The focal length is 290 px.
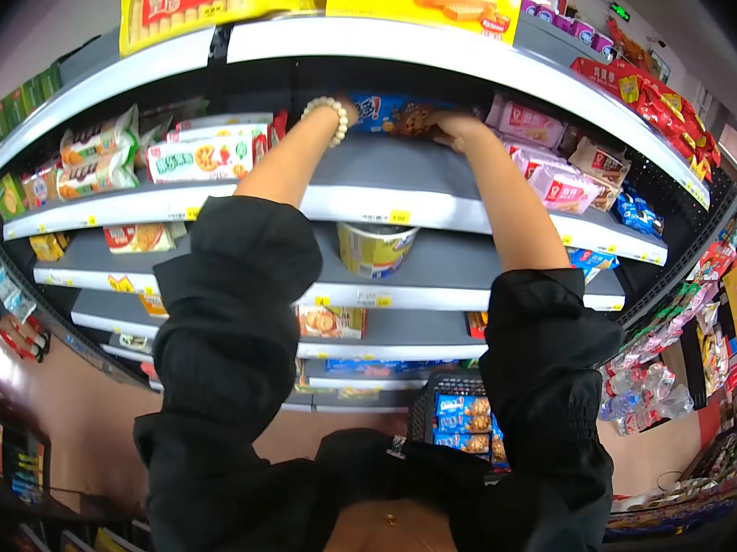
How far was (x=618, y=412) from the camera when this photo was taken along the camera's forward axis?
1267 millimetres

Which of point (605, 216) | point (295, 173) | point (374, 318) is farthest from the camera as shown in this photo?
point (374, 318)

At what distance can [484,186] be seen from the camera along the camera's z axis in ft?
0.978

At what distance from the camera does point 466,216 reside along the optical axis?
14.19 inches

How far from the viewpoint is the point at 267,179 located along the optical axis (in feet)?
0.760

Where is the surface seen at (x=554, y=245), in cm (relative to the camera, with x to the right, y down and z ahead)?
(17.6, -2.9, 22.9)

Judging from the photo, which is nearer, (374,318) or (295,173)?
(295,173)

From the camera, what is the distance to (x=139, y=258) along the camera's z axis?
49.2 cm

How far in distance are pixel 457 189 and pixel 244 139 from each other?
0.912ft

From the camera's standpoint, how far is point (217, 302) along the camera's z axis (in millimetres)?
164

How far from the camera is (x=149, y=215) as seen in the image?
1.056 feet

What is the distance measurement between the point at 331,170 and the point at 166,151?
0.238 metres

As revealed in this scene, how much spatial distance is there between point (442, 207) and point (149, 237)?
56.7cm

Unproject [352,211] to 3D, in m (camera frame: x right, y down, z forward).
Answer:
(-0.019, -0.078, 0.340)

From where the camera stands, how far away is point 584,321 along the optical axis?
16.6cm

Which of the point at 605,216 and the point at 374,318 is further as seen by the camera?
the point at 374,318

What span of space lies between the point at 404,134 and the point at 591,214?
14.71 inches

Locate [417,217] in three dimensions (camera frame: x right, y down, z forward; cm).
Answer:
(6.1, -7.4, 34.9)

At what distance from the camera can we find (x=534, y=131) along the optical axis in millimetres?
377

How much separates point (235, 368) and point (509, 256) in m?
0.263

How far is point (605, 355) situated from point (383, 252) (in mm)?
341

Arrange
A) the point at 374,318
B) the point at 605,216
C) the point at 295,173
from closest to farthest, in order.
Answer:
1. the point at 295,173
2. the point at 605,216
3. the point at 374,318
